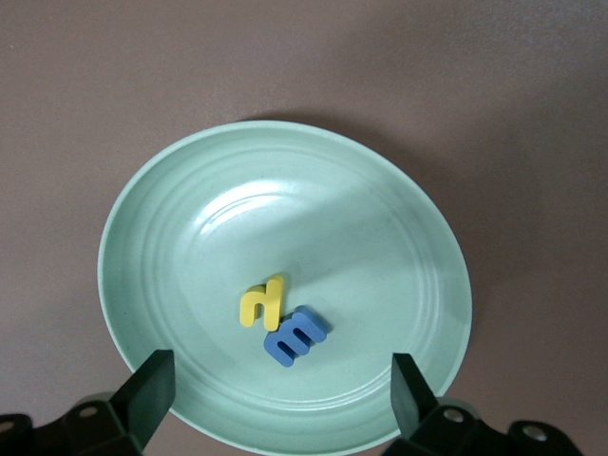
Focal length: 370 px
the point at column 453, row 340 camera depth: 18.7 centimeters.
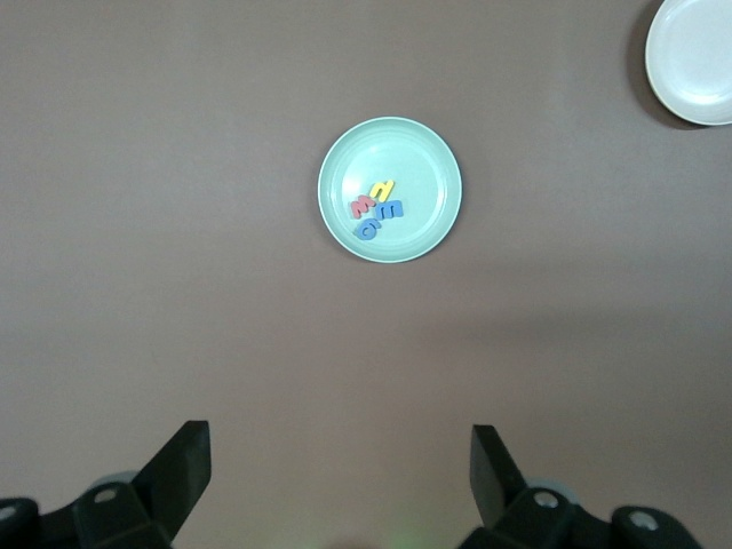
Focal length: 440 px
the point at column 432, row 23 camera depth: 60.8 centimeters.
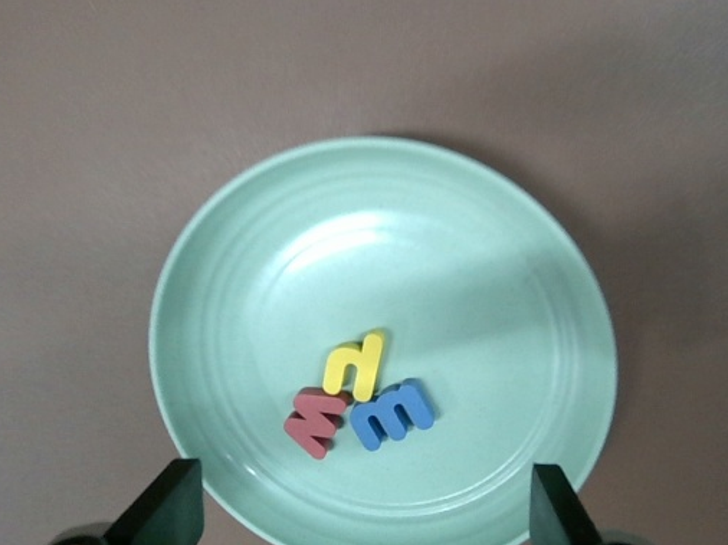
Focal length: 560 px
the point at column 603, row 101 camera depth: 21.8 centimeters.
